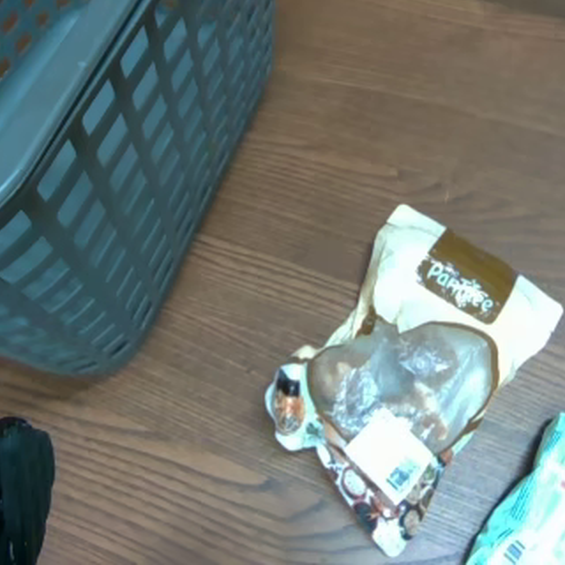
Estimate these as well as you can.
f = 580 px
> please estimate depth for the packet at pixel (378, 398)
Answer in inches.
about 15.2 inches
> Determine whether the packet at pixel (378, 398) is positioned to the right of the gripper in the frame. (yes/no)
yes
